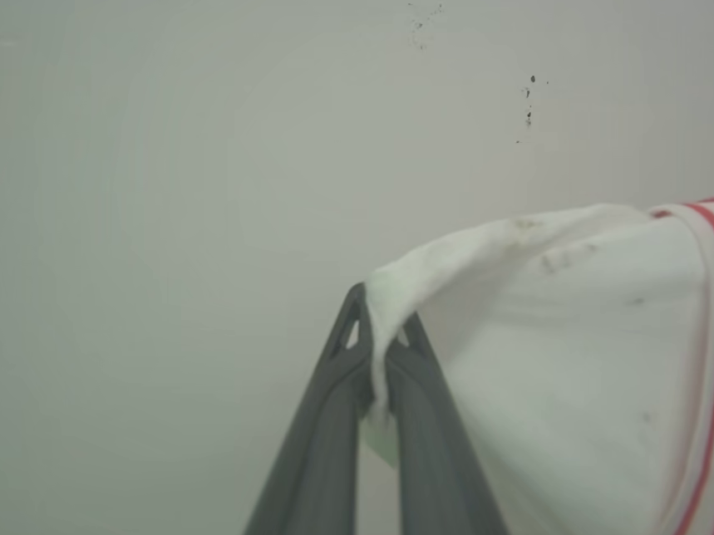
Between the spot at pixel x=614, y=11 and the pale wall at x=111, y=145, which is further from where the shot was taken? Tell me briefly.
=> the pale wall at x=111, y=145
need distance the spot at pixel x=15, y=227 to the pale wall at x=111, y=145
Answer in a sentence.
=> I get 115 millimeters.
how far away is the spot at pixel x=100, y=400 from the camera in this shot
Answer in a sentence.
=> The depth is 379 millimeters.
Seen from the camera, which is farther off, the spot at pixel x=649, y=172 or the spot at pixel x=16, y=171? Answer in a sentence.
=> The spot at pixel x=16, y=171 is farther.
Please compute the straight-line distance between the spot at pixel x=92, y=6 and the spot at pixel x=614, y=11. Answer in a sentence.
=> I get 401 millimeters.
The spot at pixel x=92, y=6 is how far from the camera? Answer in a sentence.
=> That's 324 millimeters.
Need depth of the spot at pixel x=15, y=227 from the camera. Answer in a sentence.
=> I'd estimate 354 millimeters.
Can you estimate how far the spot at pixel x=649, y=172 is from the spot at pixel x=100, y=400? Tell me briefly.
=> About 506 millimeters, straight-line.
